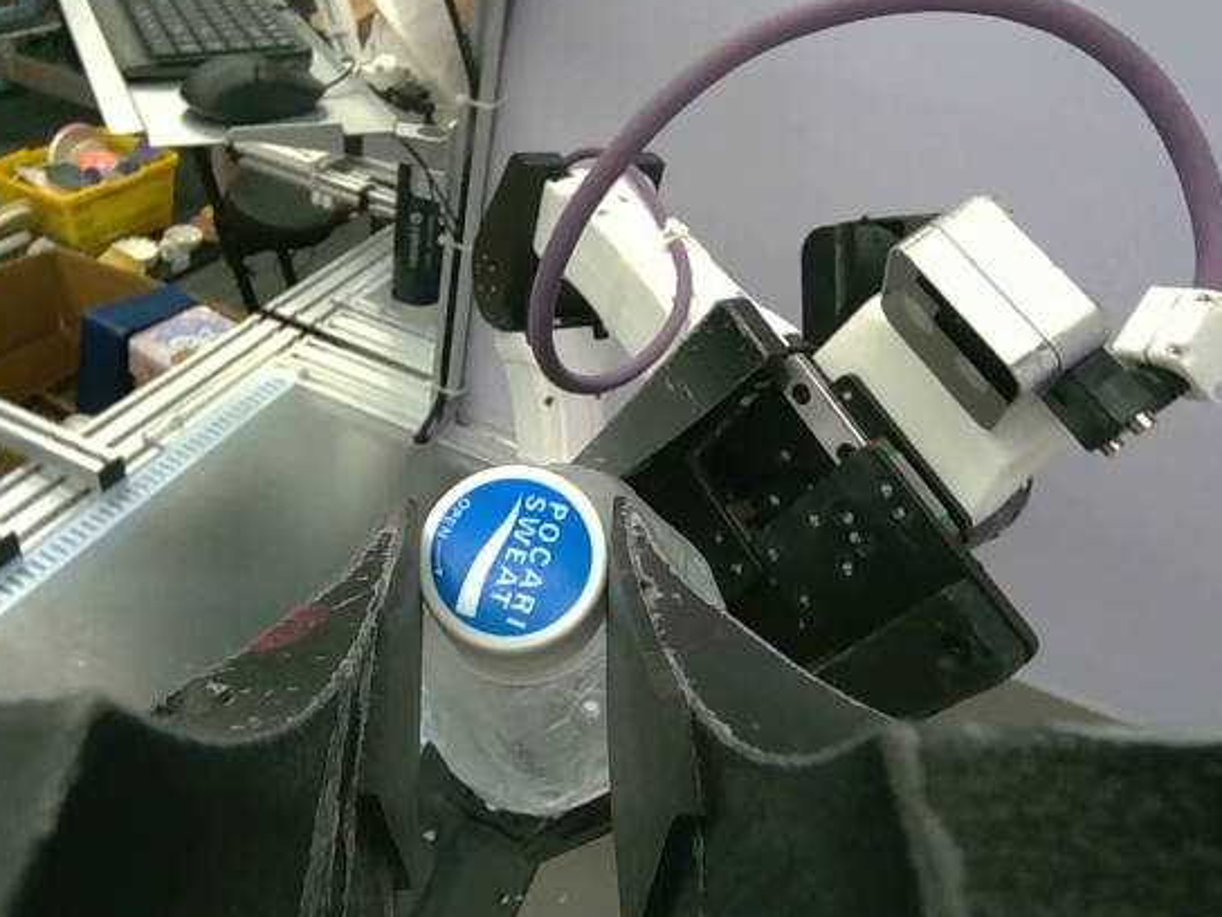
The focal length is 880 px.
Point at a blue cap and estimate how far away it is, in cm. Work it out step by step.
Location: (513, 542)
Endpoints: (514, 466), (514, 652)
Span in pixels = 652 - 466 = 186 px
Real span ≈ 2.8 cm
Distance from the camera = focal length × real span / span in pixels = 880 × 2.8 / 186 = 13.2 cm
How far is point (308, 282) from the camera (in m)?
1.18
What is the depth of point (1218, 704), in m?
0.79
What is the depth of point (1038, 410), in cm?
19.7
